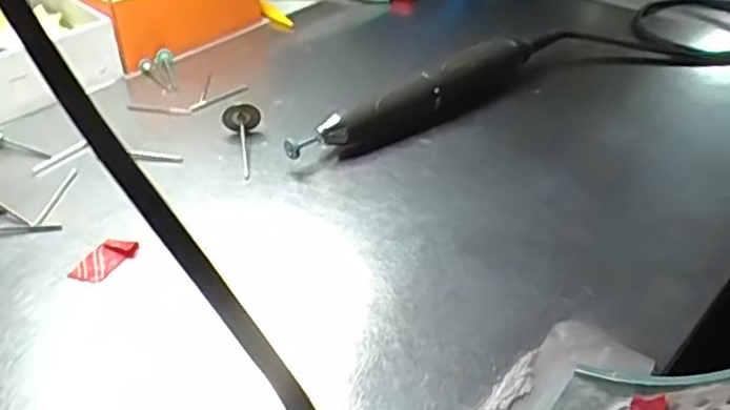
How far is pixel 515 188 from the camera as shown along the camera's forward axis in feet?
1.15

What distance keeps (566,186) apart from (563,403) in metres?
0.15

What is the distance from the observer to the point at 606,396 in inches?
9.41

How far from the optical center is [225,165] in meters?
0.37

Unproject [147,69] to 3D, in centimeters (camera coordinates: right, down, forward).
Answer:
(-14.7, -9.2, 46.1)

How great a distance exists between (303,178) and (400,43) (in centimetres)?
28.1

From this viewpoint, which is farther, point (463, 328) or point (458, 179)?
point (458, 179)

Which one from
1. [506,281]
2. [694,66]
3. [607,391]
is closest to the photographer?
[607,391]

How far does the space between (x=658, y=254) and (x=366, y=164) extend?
15.1 centimetres

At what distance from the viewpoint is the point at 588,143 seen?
383mm

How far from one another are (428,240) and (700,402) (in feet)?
0.46

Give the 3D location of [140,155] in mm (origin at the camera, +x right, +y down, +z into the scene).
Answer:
(-124, -28, 375)

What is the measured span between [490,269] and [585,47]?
9.10 inches

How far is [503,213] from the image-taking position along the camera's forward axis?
334 mm

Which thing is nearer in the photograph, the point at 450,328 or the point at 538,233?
the point at 450,328

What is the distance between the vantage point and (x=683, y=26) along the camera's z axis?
1.921ft

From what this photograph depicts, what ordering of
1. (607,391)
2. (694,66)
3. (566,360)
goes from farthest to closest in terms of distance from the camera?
1. (694,66)
2. (566,360)
3. (607,391)

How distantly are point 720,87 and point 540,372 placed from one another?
27.0 cm

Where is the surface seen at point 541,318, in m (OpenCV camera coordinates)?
(0.074, 0.047, 0.283)

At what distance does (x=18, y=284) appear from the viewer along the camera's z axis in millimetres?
299

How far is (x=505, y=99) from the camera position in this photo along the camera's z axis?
0.42 m

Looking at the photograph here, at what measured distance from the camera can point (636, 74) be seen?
45.4cm

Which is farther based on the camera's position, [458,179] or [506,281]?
[458,179]
